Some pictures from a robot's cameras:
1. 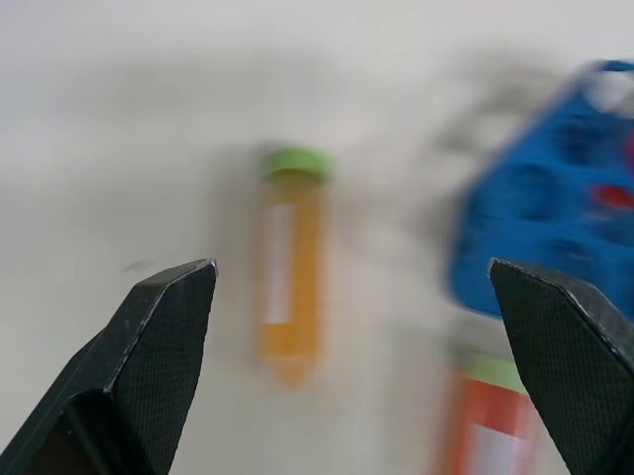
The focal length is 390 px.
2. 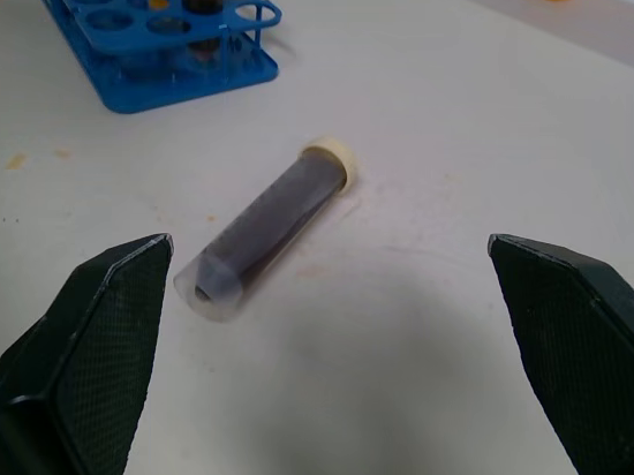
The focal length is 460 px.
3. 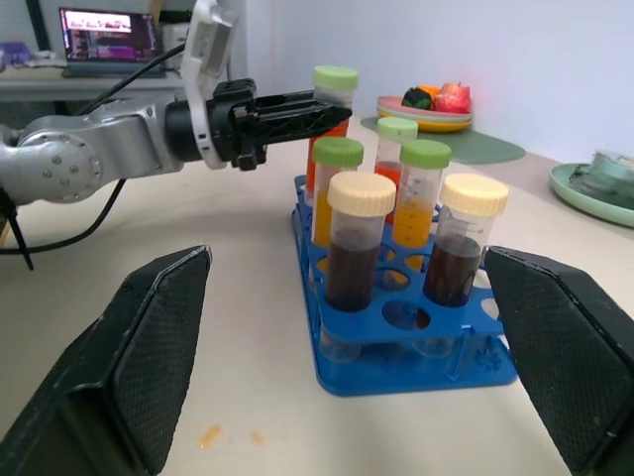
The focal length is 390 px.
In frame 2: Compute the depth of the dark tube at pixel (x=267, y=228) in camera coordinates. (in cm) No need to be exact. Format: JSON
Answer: {"value_cm": 21}
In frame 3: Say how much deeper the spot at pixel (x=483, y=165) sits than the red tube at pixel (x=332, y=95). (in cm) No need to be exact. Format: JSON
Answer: {"value_cm": 32}
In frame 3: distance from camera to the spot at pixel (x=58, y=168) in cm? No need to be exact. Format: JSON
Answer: {"value_cm": 28}
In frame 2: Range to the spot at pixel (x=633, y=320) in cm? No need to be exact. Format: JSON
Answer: {"value_cm": 7}
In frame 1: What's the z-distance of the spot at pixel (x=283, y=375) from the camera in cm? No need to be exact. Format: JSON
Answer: {"value_cm": 19}
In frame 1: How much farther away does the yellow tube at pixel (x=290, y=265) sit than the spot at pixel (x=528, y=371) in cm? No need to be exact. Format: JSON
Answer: {"value_cm": 11}
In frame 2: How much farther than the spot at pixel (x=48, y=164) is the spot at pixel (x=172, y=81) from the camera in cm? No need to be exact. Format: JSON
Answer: {"value_cm": 6}
